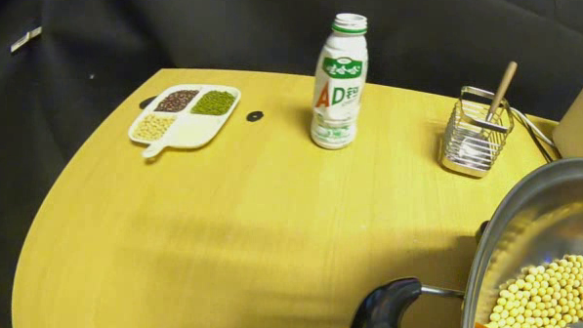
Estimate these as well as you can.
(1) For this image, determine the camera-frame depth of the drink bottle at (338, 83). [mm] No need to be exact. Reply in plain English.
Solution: The picture puts the drink bottle at (338, 83) at a depth of 362 millimetres.
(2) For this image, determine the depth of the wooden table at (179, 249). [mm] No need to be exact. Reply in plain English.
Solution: The picture puts the wooden table at (179, 249) at a depth of 322 millimetres.
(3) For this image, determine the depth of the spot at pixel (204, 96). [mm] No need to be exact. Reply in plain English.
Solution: The picture puts the spot at pixel (204, 96) at a depth of 520 millimetres.
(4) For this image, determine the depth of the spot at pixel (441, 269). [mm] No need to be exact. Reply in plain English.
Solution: The picture puts the spot at pixel (441, 269) at a depth of 283 millimetres.
